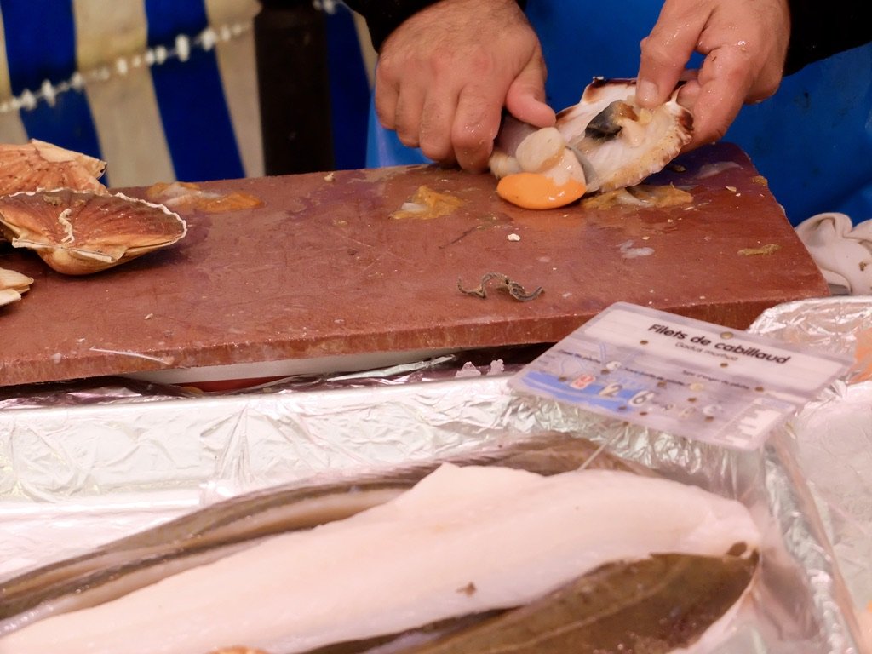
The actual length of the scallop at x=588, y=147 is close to 14.6 cm.
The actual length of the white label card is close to 17.5 cm.
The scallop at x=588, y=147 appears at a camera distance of 103.1 cm.
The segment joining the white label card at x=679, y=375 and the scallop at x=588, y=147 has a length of 30.7 cm.
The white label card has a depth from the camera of 76.7 cm.
